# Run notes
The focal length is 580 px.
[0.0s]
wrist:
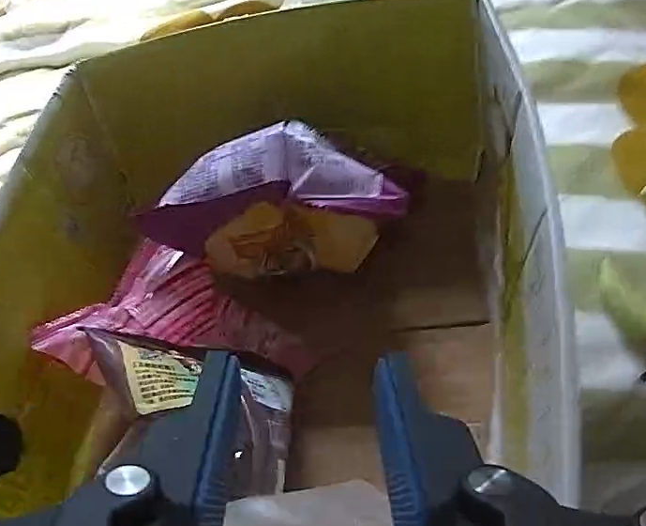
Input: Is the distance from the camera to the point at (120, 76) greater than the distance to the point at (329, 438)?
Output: Yep
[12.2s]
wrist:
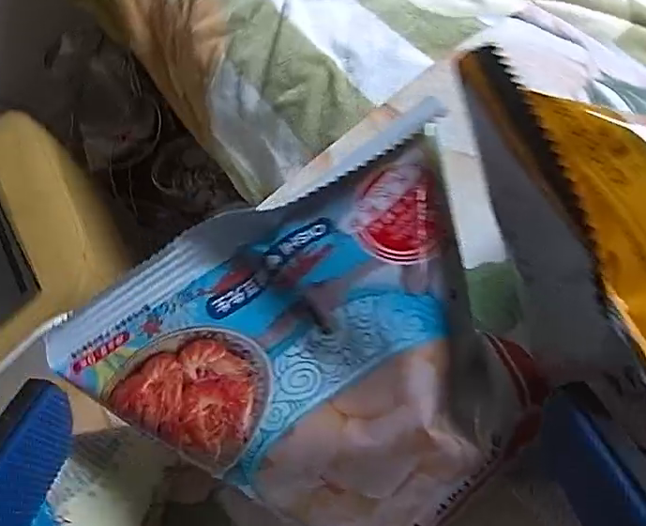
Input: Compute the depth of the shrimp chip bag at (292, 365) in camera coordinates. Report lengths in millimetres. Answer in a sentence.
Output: The distance between the camera and the shrimp chip bag at (292, 365) comes out to 120 mm.
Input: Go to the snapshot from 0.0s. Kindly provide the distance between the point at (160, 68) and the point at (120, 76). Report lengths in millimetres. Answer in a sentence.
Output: The distance of the point at (160, 68) from the point at (120, 76) is about 26 mm.
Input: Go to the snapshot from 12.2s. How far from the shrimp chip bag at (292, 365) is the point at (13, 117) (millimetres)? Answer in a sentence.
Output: The segment joining the point at (13, 117) and the shrimp chip bag at (292, 365) has a length of 859 mm.
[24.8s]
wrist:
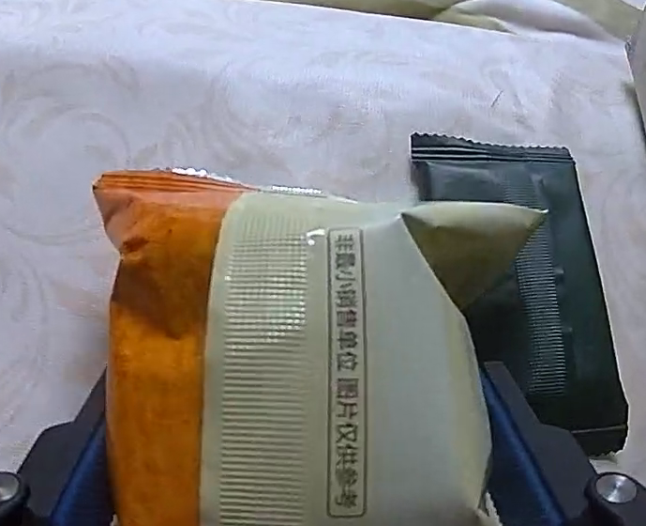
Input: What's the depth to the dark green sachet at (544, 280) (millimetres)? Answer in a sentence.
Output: In this image, the depth of the dark green sachet at (544, 280) is roughly 141 mm.
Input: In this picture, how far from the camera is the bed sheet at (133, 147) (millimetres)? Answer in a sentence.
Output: Relative to the camera, the bed sheet at (133, 147) sits at a depth of 165 mm.
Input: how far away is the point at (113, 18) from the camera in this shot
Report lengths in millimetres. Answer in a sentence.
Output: As far as I can tell, the point at (113, 18) is 197 mm from the camera.
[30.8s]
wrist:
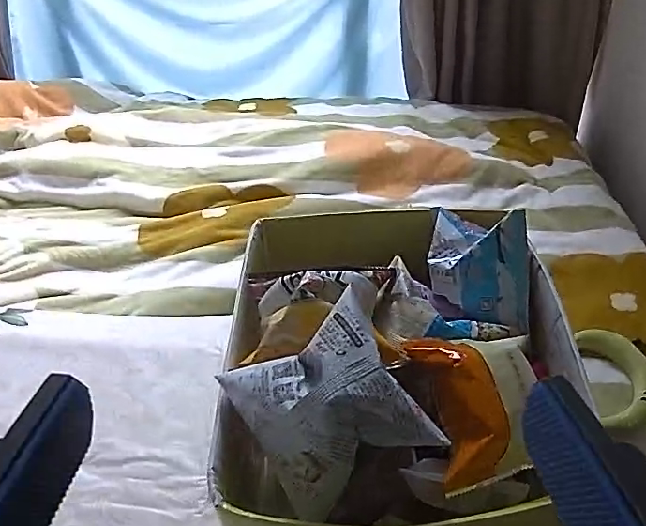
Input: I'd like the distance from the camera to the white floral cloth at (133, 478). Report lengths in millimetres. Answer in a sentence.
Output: The camera is separated from the white floral cloth at (133, 478) by 446 mm.
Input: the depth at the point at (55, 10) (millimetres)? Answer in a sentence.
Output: Looking through the camera, the point at (55, 10) is about 1549 mm away.
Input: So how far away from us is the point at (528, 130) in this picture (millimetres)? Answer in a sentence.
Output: Relative to the camera, the point at (528, 130) sits at a depth of 1334 mm.
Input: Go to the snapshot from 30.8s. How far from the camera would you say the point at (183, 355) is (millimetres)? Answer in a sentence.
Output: The estimated depth of the point at (183, 355) from the camera is 565 mm.
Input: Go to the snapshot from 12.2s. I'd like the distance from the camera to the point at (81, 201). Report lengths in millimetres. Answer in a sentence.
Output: The depth of the point at (81, 201) is 755 mm.
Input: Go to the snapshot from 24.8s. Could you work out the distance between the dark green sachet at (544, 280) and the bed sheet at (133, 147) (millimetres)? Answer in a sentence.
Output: A string stretched from the dark green sachet at (544, 280) to the bed sheet at (133, 147) would measure 123 mm.
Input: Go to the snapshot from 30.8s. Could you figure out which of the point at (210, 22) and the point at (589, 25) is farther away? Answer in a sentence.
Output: Of the point at (210, 22) and the point at (589, 25), the more distant from the viewpoint is the point at (210, 22).
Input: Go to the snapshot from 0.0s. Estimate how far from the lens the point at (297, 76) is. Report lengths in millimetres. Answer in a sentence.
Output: The distance from the camera to the point at (297, 76) is 318 mm.
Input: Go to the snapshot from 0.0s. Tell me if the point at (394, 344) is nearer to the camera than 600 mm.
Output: Yep
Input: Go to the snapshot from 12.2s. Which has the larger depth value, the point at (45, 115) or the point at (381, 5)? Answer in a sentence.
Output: Of the point at (45, 115) and the point at (381, 5), the one with the larger depth is the point at (45, 115).
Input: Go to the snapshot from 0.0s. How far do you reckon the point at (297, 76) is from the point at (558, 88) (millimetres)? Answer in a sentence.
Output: The straight-line distance between the point at (297, 76) and the point at (558, 88) is 446 mm.
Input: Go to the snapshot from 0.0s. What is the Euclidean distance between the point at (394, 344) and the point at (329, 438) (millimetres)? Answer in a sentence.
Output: Going straight from the point at (394, 344) to the point at (329, 438) covers 59 mm.
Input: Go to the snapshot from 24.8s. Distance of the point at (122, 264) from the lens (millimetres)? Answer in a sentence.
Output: Along the camera's viewing axis, the point at (122, 264) is 96 mm out.
